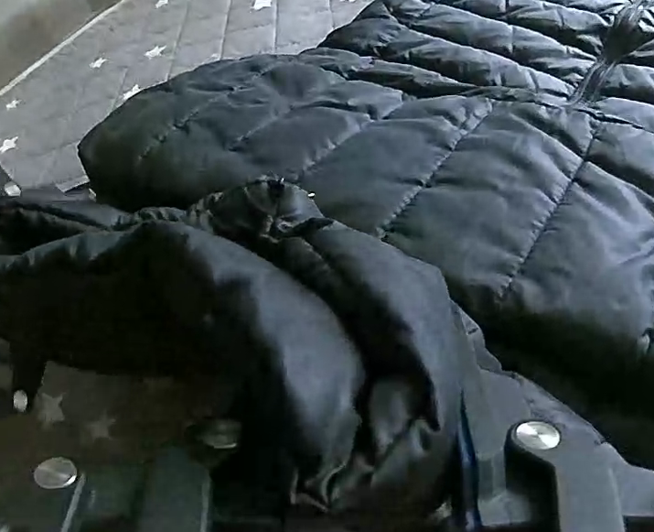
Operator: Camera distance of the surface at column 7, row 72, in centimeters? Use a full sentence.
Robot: The z-distance from the camera to the surface at column 7, row 72 is 212.8 centimeters.
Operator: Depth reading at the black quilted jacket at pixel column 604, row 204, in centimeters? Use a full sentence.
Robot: Judging by eye, the black quilted jacket at pixel column 604, row 204 is 21.9 centimeters from the camera.
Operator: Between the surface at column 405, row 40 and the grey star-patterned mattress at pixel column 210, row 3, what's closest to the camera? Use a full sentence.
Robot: Comparing the surface at column 405, row 40 and the grey star-patterned mattress at pixel column 210, row 3, the smaller distance from the camera belongs to the surface at column 405, row 40.
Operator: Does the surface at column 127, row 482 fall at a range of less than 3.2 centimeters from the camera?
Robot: nope
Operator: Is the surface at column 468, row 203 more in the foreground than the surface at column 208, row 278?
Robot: nope
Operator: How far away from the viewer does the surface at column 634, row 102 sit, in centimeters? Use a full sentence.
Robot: Relative to the camera, the surface at column 634, row 102 sits at a depth of 27.7 centimeters.
